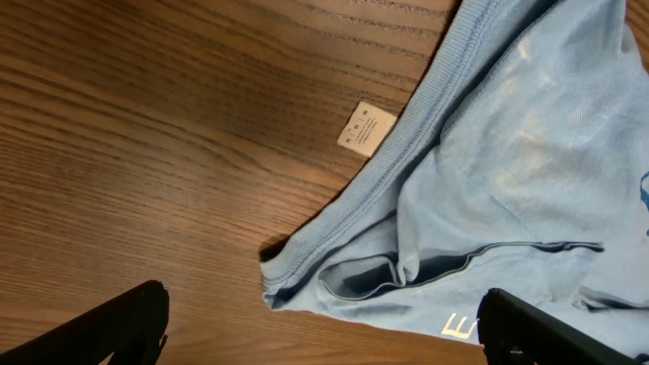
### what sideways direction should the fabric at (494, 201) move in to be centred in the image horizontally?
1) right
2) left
2)

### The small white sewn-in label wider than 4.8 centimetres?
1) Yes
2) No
2)

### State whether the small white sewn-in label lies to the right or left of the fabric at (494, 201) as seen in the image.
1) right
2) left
2)

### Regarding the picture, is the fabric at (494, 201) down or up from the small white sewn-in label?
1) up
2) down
2)

